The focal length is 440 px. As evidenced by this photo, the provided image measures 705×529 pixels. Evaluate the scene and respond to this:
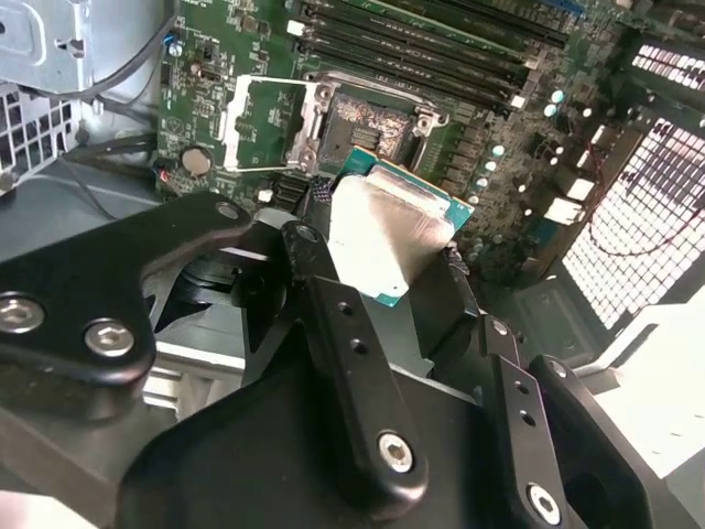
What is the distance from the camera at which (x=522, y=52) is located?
267 mm

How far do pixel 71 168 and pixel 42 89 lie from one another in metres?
0.108

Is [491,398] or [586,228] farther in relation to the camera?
[586,228]

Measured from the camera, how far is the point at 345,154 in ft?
1.032

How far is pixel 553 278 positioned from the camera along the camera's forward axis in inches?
12.72

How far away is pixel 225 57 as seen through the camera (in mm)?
282

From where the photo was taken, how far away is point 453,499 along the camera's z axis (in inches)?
2.62

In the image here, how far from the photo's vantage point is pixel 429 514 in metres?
0.062

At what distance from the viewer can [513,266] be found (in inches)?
14.48

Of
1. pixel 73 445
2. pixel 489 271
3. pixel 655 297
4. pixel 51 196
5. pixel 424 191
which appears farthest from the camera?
pixel 489 271

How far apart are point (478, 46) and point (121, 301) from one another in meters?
0.275

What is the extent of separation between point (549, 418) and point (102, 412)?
0.094 metres

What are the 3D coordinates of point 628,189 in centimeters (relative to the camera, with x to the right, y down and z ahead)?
(17.6, -4.6, 27.4)

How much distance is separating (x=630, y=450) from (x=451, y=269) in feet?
0.220

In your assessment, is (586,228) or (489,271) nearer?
(586,228)

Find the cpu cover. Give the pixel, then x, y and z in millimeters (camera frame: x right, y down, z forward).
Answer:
(261, 122), at (-62, -98, 305)

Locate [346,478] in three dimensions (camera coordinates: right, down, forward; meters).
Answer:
(-0.001, 0.030, 0.060)

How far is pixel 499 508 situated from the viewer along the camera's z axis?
6.5 centimetres
